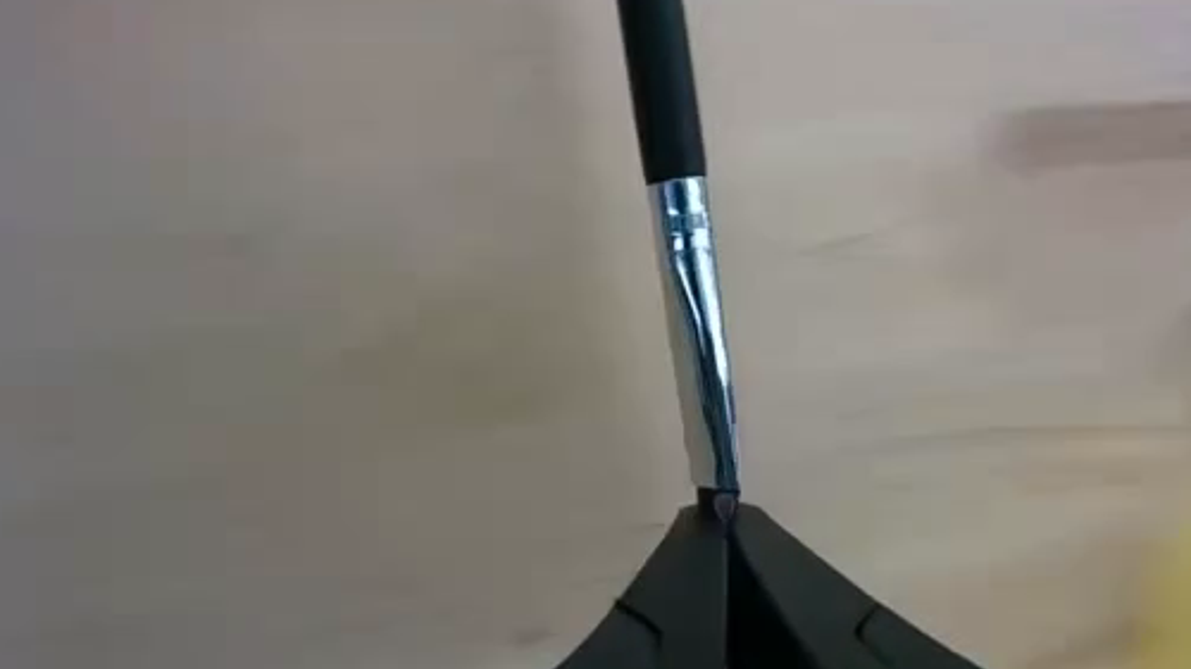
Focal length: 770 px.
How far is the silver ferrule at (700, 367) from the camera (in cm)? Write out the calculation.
True size ≈ 4.0 cm
Edge pixels: (676, 178), (717, 490)
Size in the image = √((717 - 676)² + (490 - 178)²) = 315 px
Distance = focal length × true size / size in the image = 770 × 4.0 / 315 = 9.8 cm
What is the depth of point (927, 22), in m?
0.136
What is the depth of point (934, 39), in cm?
13.7
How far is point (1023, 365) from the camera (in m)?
0.153
